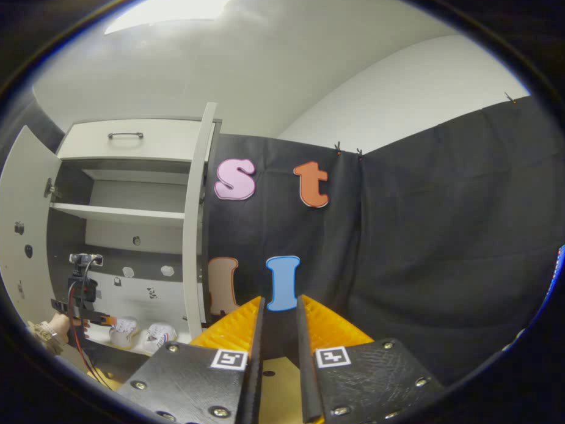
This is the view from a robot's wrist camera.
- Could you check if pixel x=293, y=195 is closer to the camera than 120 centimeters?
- Yes
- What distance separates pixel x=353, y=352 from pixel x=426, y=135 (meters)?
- My estimate is 1.044 meters.
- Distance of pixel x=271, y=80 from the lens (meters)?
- Around 1.585 meters.
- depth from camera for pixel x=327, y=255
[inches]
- Close to 33.3 inches.
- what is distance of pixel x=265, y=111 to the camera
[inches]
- 83.6 inches, roughly.
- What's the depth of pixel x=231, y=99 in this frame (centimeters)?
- About 182.4 centimeters.
